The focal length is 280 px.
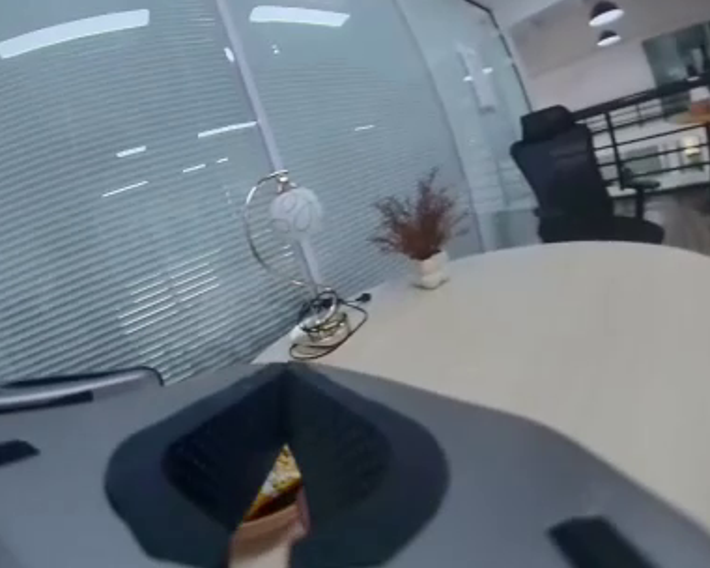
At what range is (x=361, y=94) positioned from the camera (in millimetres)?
963

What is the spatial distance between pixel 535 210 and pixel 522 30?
266.3 cm

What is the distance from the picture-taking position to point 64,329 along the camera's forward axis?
47.0 cm

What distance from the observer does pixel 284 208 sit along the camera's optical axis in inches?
21.70

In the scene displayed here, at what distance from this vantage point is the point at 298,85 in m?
0.781

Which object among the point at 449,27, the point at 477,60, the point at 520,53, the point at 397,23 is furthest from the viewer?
the point at 520,53

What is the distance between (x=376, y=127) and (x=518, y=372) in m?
0.980

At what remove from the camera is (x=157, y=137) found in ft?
1.798

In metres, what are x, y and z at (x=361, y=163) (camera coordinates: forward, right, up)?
(0.983, 0.036, 0.437)

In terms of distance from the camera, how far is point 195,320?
27.04 inches

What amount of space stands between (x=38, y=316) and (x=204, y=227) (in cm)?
49.1

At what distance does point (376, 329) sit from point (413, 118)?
102.8 centimetres

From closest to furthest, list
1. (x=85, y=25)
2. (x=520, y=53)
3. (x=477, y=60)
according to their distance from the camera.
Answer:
(x=85, y=25), (x=477, y=60), (x=520, y=53)

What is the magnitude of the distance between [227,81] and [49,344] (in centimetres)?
88.7

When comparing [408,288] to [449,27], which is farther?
[449,27]

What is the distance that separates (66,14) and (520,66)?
3.664 metres

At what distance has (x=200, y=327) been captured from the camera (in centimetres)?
69.9

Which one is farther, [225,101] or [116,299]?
[225,101]

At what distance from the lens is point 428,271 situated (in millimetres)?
720

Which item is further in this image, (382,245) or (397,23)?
(397,23)

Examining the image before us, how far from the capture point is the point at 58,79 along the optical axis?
0.338 m

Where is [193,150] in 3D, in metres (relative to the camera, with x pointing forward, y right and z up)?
(0.616, -0.430, 0.351)

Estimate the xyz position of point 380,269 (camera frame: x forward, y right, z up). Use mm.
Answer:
(1080, 95, 51)
